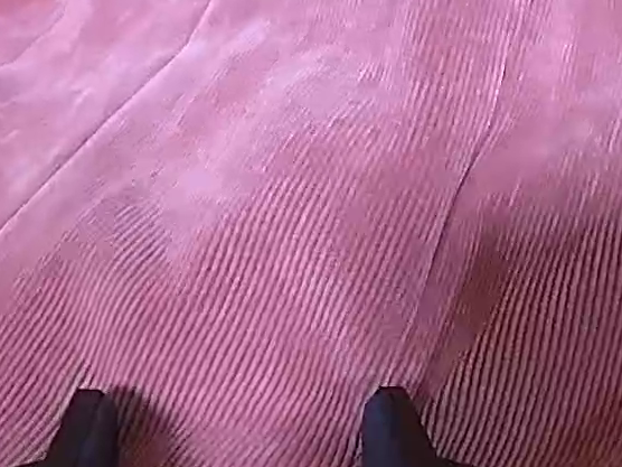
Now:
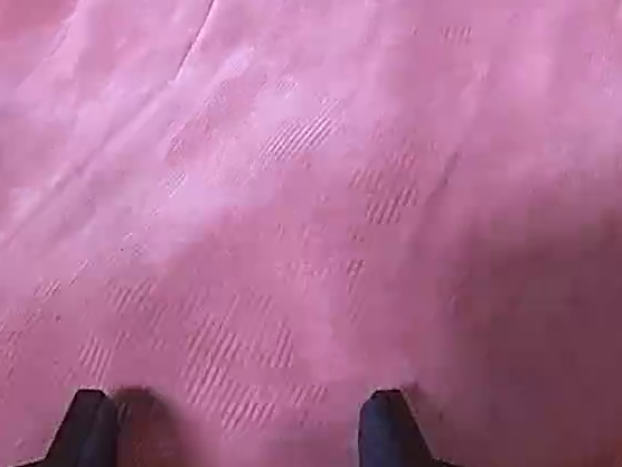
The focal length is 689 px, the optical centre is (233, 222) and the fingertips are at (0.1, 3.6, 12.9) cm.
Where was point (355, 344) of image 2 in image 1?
[364, 340]
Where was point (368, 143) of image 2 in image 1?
[388, 128]
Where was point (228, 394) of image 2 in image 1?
[230, 392]
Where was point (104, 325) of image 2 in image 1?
[106, 316]
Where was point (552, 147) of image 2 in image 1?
[575, 128]
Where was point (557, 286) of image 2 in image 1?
[573, 275]
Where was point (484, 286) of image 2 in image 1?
[499, 276]
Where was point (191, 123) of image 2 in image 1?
[200, 97]
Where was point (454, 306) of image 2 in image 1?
[467, 298]
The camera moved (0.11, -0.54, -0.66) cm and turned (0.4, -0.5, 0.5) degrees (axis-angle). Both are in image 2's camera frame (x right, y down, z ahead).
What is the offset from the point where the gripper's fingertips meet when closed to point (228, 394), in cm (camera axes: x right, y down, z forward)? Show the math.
Match in image 1: (230, 392)
Lens distortion: too large to triangulate
Depth by eye ≈ 13.4 cm
Right of the camera = (x - centre x) * depth / focal length = (228 - 233) * 13.4 / 689 = -0.1 cm
Down from the camera = (y - centre y) * depth / focal length = (394 - 222) * 13.4 / 689 = 3.3 cm
Offset = (right, down, depth) - fingertips = (-0.1, 3.3, 13.4) - (0.1, 3.6, 12.9) = (-0.2, -0.3, 0.5) cm
If I closed now, would that point be between the fingertips? maybe
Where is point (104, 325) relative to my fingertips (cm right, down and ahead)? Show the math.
Match in image 1: (106, 316)
Lens distortion: small
Corrected for the turn = (106, 316) rotated by (-0.4, 0.5, -0.5) degrees = (113, 322)
Parallax in x = 113 - 104 = 9 px, too small to triangulate
Depth by eye ≈ 14.9 cm
Right of the camera = (x - centre x) * depth / focal length = (104 - 233) * 14.9 / 689 = -2.8 cm
Down from the camera = (y - centre y) * depth / focal length = (325 - 222) * 14.9 / 689 = 2.2 cm
Offset = (right, down, depth) - fingertips = (-2.8, 2.2, 14.9) - (0.1, 3.6, 12.9) = (-2.9, -1.4, 2.0) cm
If I closed now, would that point be between the fingertips? no
